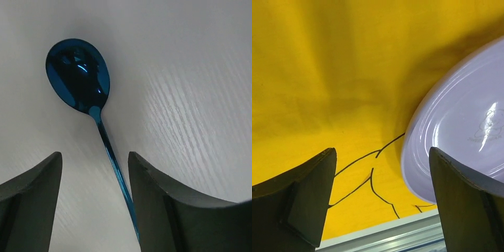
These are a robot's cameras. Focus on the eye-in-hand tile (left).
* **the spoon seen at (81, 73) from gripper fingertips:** 5.8cm
